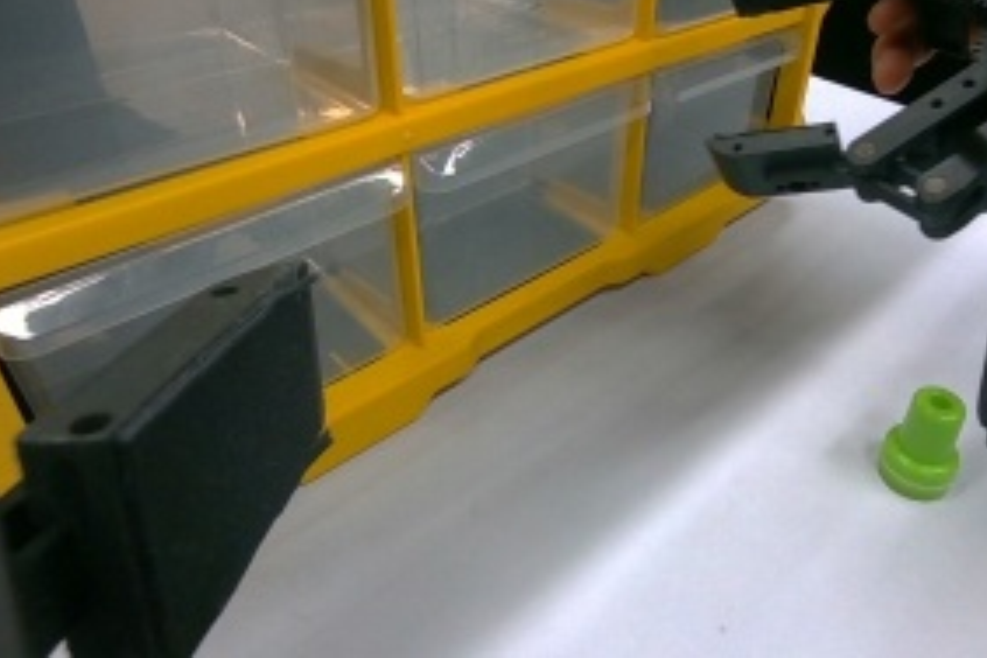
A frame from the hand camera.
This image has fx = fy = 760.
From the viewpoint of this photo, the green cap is 265 millimeters away.
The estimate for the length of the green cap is 40 millimeters.
